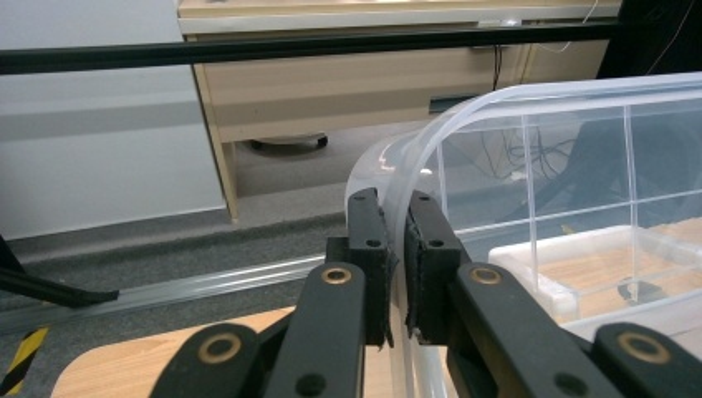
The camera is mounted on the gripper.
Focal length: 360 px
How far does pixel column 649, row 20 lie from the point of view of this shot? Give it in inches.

41.4

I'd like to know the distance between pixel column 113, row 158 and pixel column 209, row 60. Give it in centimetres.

60.2

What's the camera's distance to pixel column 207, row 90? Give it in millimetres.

1112

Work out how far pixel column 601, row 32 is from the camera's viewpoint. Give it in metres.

1.016

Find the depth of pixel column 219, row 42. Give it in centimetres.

76.7

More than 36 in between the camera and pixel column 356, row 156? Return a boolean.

true

